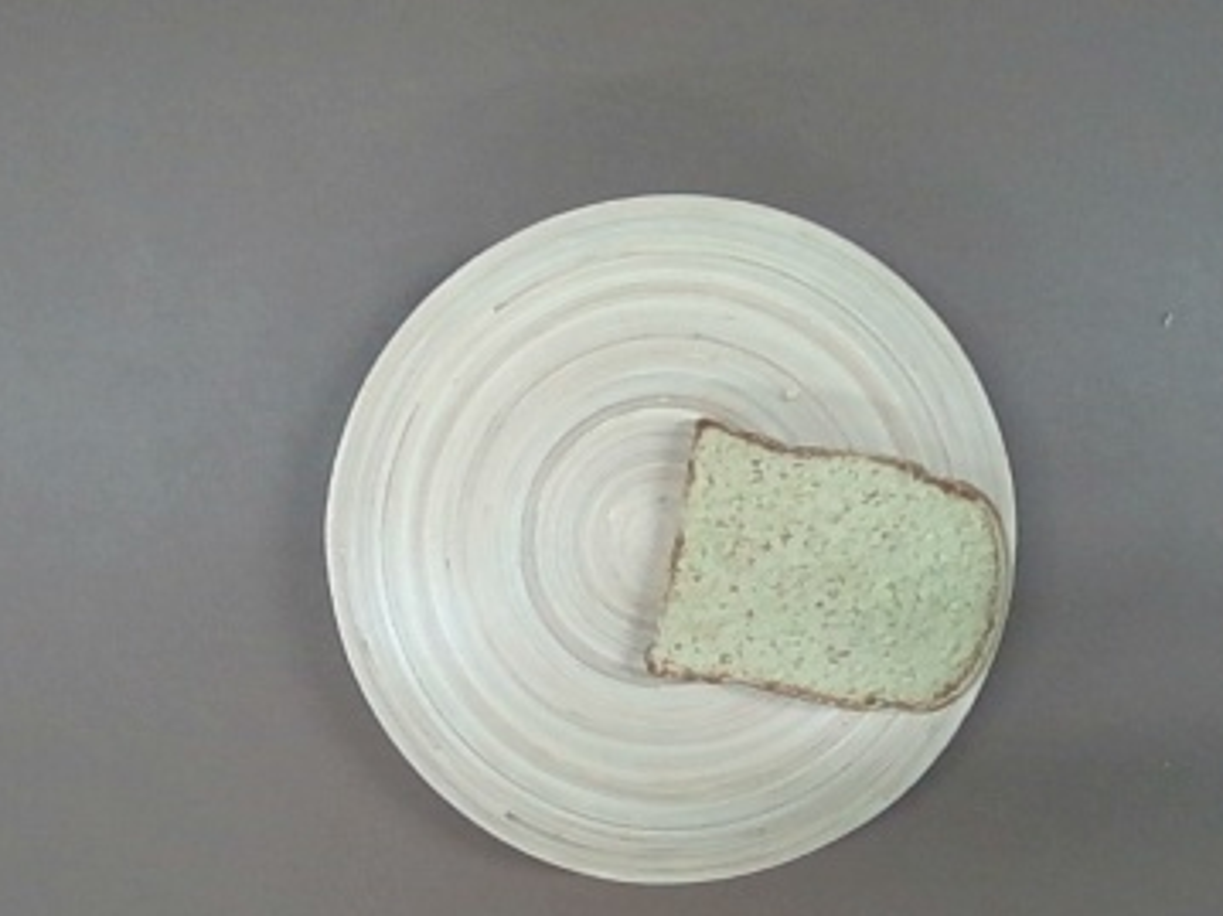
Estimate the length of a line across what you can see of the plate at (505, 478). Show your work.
Actual size ≈ 31.1 cm
Edge pixels: (583, 873), (749, 205)
Size in the image = √((749 − 583)² + (873 − 205)²) = 688 px
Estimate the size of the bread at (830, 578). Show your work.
Actual size ≈ 14.5 cm
Edge pixels: (674, 546), (1001, 614)
Size in the image = √((1001 − 674)² + (614 − 546)²) = 334 px
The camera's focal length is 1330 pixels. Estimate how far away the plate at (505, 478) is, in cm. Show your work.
Depth = focal length × actual size ÷ size in the image = 1330 × 31.1 ÷ 688 = 60.1 cm
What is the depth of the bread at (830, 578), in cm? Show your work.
Depth = focal length × actual size ÷ size in the image = 1330 × 14.5 ÷ 334 = 57.7 cm
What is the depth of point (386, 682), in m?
0.608
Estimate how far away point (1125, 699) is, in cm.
61.9
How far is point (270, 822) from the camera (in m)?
0.642
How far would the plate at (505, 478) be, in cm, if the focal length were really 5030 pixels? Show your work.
Depth = focal length × actual size ÷ size in the image = 5030 × 31.1 ÷ 688 = 227.4 cm
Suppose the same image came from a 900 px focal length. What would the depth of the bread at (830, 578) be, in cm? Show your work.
Depth = focal length × actual size ÷ size in the image = 900 × 14.5 ÷ 334 = 39.1 cm
